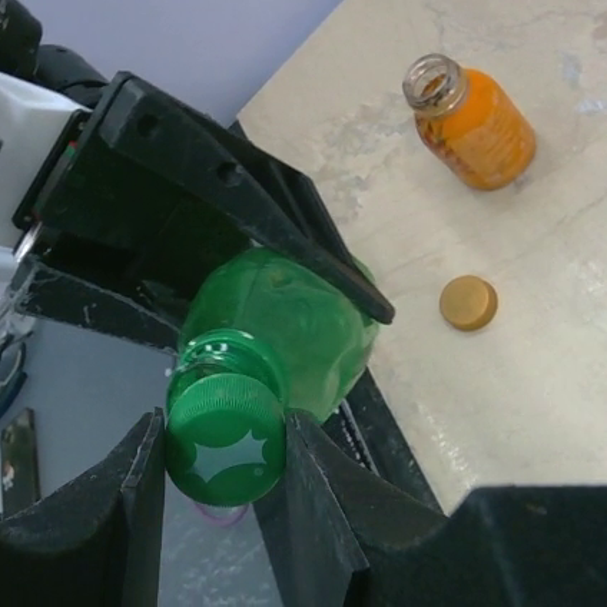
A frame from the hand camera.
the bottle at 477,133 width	5.9 centimetres
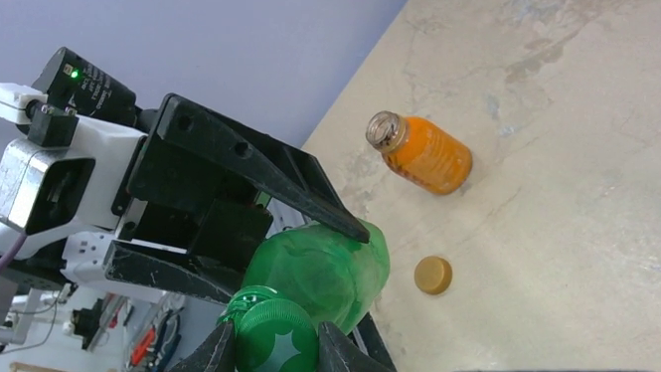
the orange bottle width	6.0 centimetres
